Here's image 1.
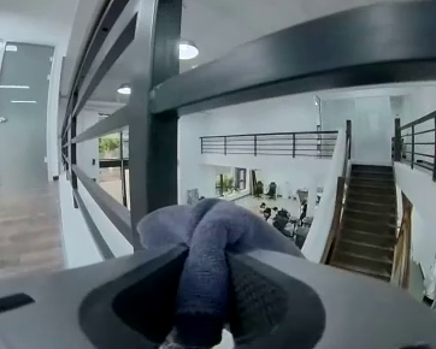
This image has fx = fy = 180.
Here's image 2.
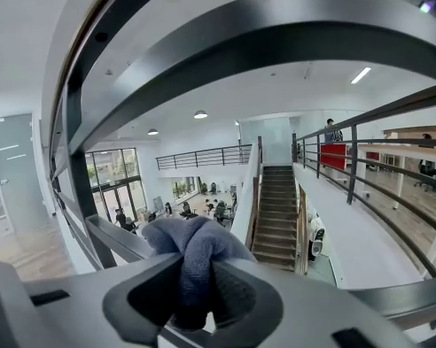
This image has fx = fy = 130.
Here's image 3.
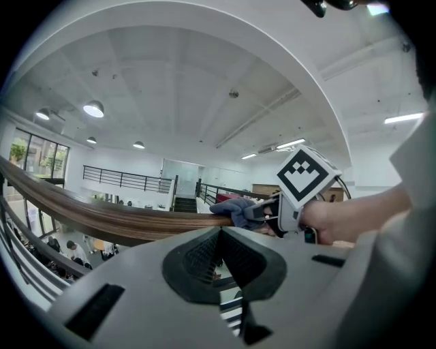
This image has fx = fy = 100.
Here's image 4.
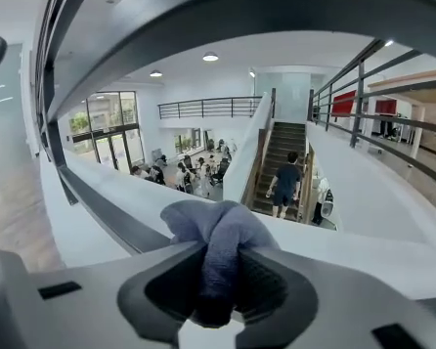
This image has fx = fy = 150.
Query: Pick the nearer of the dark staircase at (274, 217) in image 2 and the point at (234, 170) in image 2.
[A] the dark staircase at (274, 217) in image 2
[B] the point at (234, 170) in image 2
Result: A
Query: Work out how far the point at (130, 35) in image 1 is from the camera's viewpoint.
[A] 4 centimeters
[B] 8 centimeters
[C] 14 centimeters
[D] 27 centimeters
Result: D
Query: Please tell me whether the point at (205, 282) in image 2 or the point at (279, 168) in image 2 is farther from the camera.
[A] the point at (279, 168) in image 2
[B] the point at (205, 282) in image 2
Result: A
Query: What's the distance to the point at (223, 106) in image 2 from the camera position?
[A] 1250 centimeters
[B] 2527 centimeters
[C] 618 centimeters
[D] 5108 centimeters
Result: C
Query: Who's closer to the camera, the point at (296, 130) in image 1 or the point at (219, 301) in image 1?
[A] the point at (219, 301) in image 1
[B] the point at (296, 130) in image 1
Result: A
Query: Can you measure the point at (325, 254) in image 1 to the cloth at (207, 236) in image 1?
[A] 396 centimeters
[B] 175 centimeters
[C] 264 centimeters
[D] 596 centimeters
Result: A
